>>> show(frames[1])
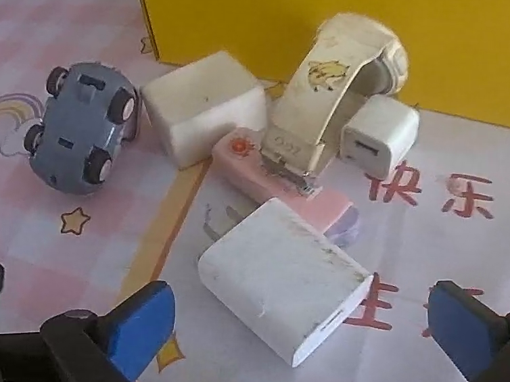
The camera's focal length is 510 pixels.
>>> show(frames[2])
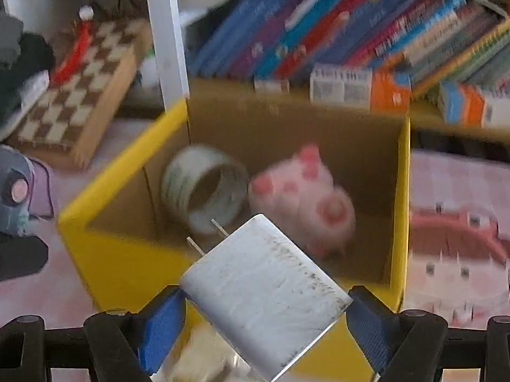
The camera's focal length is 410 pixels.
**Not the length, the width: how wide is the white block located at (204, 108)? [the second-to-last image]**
roughly 56 mm

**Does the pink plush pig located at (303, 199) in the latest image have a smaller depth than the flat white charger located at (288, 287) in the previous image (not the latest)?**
nope

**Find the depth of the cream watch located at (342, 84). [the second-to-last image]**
roughly 193 mm

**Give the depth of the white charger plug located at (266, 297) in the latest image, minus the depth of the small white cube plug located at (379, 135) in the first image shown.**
-92 mm

